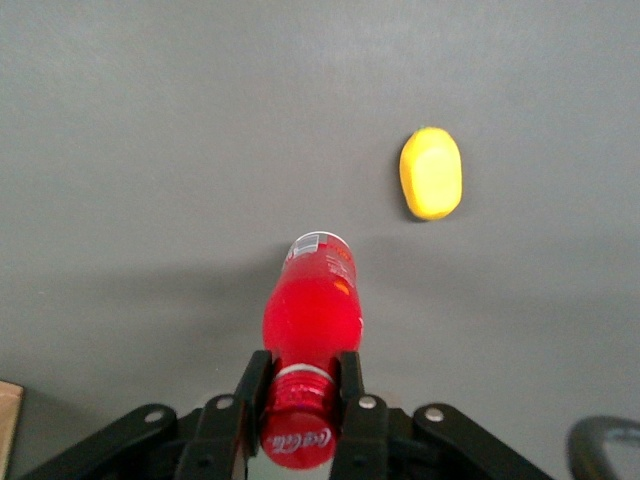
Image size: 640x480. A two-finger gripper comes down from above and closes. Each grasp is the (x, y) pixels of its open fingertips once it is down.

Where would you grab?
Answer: [[387, 177], [462, 171]]

